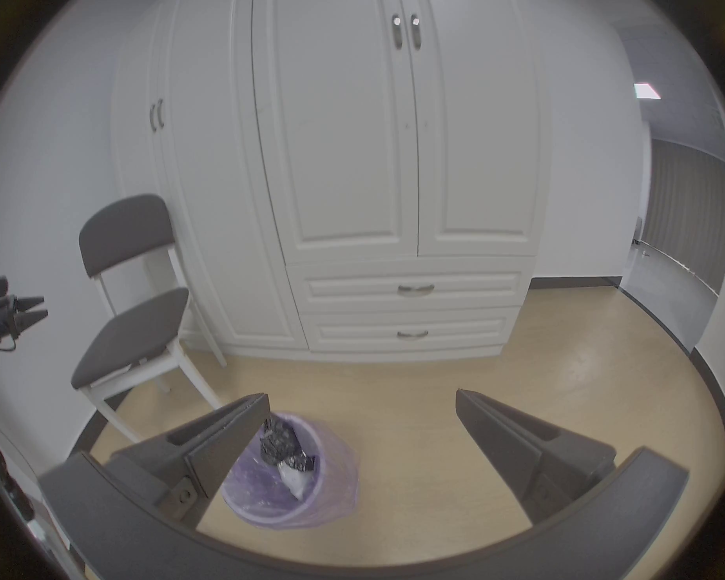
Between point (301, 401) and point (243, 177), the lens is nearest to point (243, 177).
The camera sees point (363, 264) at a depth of 0.59m.
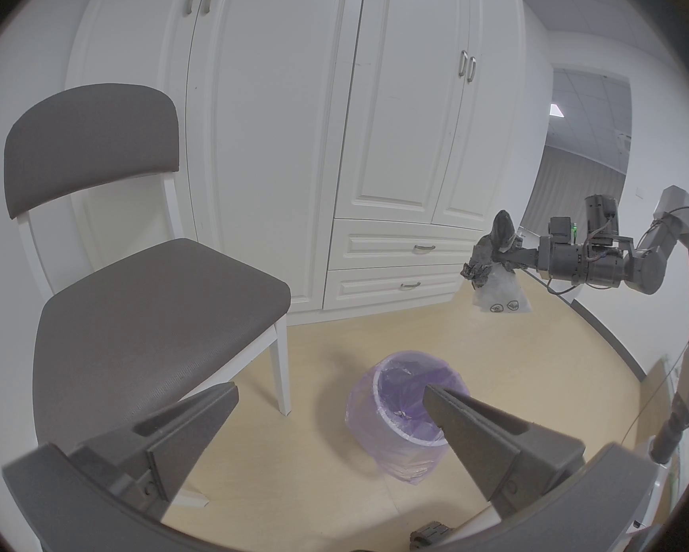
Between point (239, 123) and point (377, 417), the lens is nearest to point (377, 417).
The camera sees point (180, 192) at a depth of 0.41m.
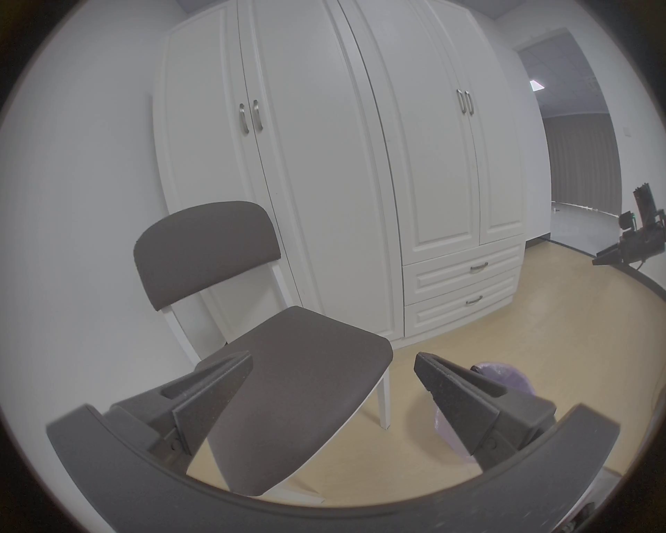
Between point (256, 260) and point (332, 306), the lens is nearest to point (256, 260).
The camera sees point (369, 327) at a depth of 0.74m.
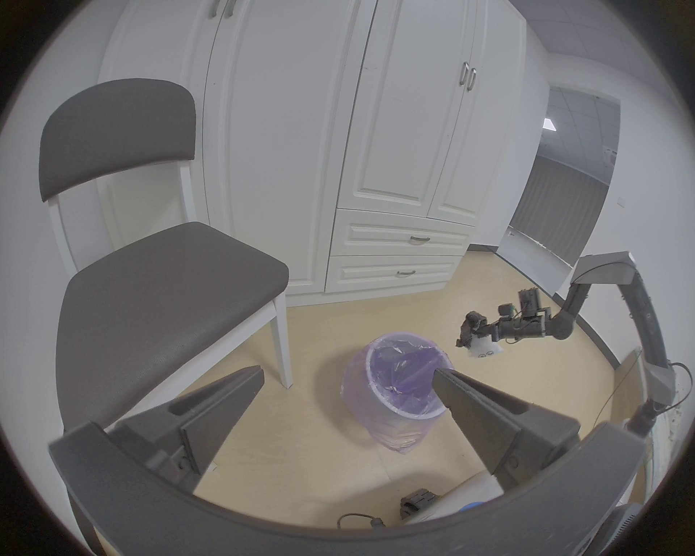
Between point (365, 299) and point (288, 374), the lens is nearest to point (288, 374).
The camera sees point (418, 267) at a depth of 0.91m.
